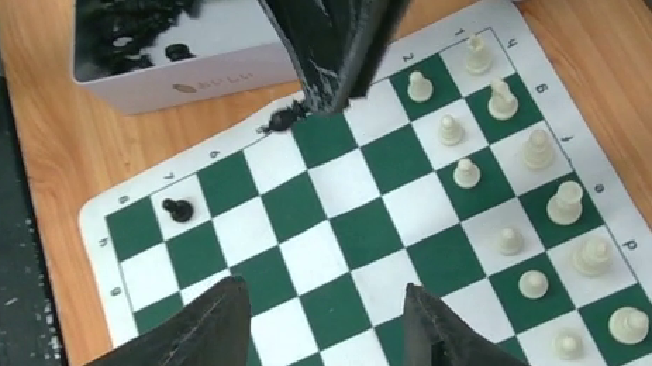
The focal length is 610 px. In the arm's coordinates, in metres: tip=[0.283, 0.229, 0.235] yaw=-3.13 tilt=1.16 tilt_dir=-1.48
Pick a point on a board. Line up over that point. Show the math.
Board: at (334, 217)
Going straight down, the gripper lands at: (411, 352)
Gap right in the picture: about -0.047 m
Gap up in the picture: about 0.086 m
Picture right, in the arm's axes = (cos(yaw), sin(yaw)) = (cos(-3.13), sin(-3.13)) = (-1.000, -0.012)
Picture up, in the arm's axes = (-sin(yaw), cos(yaw)) = (0.012, -1.000)
Move = gap right * picture right + gap up * picture up = -0.047 * (-1.000, -0.012) + 0.086 * (0.012, -1.000) = (0.048, -0.085) m
Target = tip + move = (0.283, 0.229) + (0.048, -0.085) = (0.331, 0.144) m
Distance to move = sqrt(0.048^2 + (-0.085)^2) = 0.098 m
Lined up to begin with (within 0.02 m)? 0.098 >= 0.02, so no
